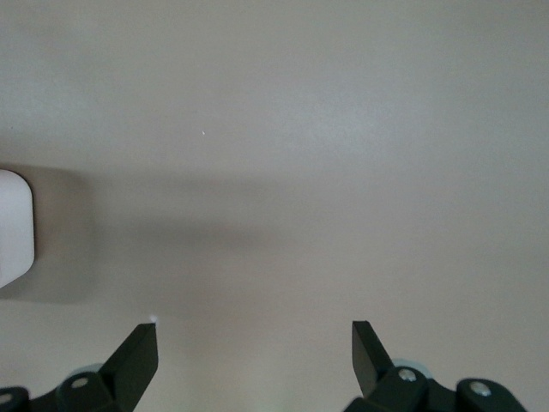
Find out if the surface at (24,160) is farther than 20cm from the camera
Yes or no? Yes
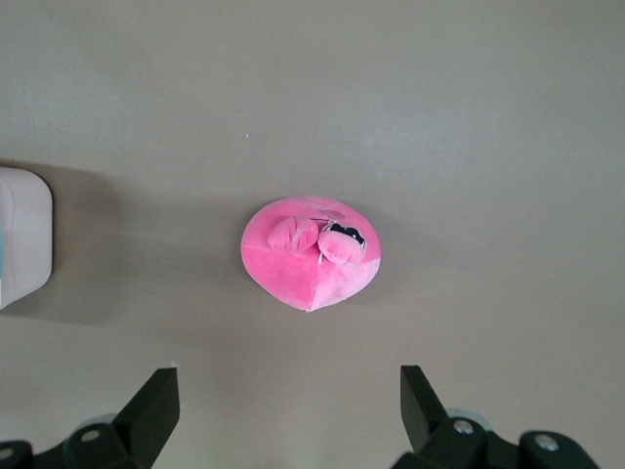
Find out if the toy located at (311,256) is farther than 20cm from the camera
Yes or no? Yes
